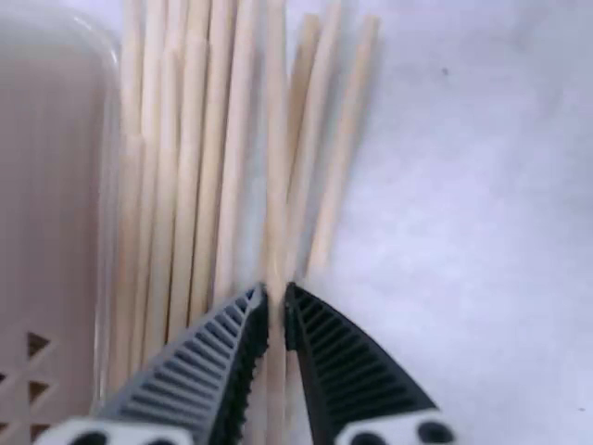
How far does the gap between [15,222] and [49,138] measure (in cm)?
2.1

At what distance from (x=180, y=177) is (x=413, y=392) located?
81mm

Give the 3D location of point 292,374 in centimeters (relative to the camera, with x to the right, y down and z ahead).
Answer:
(-0.1, 4.8, 13.3)

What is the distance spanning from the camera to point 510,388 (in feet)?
0.441

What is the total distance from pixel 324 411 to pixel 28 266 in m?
0.078

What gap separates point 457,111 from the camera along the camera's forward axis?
113mm

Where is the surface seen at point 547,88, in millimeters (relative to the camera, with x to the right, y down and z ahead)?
(65, -35, 109)

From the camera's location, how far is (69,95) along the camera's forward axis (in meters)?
0.104

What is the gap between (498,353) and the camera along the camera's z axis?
0.132m

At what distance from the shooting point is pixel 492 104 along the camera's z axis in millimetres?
112

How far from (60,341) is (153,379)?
53mm

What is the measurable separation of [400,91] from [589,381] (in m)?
0.107

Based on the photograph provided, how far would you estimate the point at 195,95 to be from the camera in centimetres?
11.2

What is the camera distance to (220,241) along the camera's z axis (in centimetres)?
12.2

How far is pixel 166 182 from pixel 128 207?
0.047 feet

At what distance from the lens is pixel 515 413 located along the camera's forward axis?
5.38 inches

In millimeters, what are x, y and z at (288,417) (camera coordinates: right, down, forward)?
(-3, 63, 137)

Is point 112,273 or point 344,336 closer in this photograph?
point 344,336

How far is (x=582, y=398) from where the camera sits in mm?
132
